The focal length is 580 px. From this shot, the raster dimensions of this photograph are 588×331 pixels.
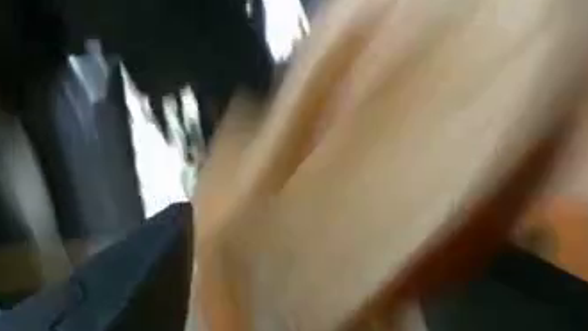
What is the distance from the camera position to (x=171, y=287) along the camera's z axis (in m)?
0.09

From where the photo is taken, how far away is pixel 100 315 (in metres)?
0.06

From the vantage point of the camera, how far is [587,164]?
457 mm

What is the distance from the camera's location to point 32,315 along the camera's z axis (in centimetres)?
6.5

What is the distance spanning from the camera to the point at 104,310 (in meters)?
0.07

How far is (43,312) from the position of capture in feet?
0.22
